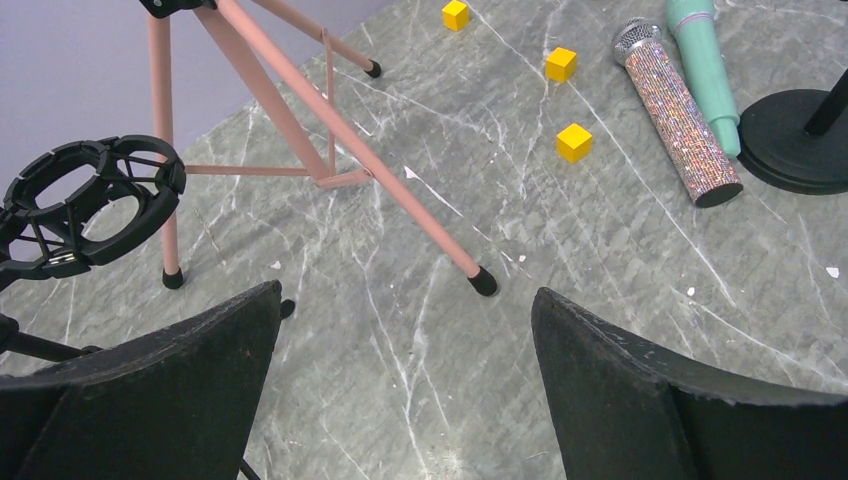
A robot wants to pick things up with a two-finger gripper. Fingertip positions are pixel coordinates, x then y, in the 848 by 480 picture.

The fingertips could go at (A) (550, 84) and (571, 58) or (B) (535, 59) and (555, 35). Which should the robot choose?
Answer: A

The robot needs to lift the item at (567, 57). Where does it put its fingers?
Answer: [[543, 64], [579, 77]]

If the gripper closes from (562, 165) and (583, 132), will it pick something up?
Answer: Yes

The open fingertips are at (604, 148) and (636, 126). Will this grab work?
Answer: No

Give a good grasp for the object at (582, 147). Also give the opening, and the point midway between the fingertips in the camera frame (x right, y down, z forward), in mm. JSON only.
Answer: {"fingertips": [[566, 177], [578, 121]], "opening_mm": 76, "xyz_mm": [156, -98, 447]}

